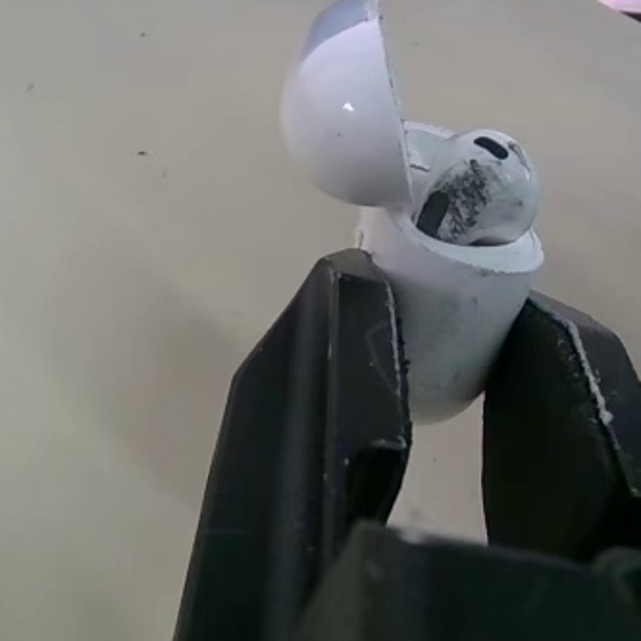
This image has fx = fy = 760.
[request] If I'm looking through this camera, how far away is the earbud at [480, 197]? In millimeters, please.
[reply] 81 millimeters.
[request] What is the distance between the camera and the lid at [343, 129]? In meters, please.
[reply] 0.074 meters.
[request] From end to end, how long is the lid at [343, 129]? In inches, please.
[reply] 0.9 inches.
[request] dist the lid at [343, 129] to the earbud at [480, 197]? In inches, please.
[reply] 0.7 inches.
